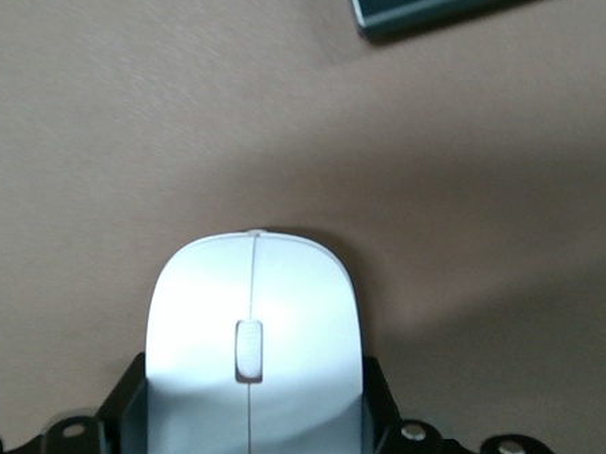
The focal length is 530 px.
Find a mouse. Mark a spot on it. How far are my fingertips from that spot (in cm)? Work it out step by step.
Where the fingertips would meet: pixel (255, 382), depth ≈ 16.4 cm
Mouse: pixel (255, 350), depth ≈ 13.5 cm
Forward = object depth - fingertip depth = 13.5 - 16.4 = -2.9 cm
Right of the fingertips ≈ 0.2 cm
Down from the fingertips ≈ -1.9 cm
Total distance = sqrt(forward^2 + right^2 + down^2) = sqrt((-2.9)^2 + 0.2^2 + (-1.9)^2) = 3.5 cm
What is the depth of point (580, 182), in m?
0.145
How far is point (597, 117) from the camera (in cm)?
14.2
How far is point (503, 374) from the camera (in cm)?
15.4
